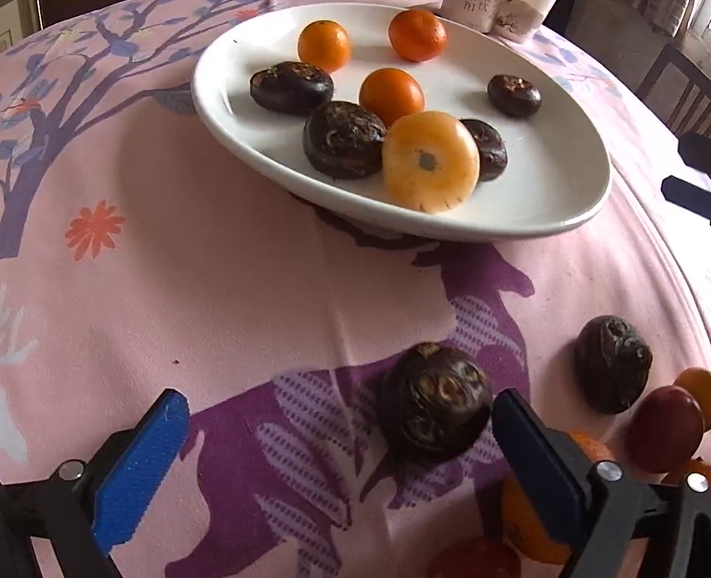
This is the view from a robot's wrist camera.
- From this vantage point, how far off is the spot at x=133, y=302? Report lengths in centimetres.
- 12.9 cm
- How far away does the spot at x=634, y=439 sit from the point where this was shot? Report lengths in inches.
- 5.1 in
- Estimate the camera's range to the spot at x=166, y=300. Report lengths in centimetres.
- 13.3 cm
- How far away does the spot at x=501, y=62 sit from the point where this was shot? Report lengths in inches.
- 9.7 in
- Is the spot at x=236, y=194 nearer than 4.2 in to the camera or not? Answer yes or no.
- No
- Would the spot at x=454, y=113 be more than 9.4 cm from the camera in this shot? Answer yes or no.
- Yes
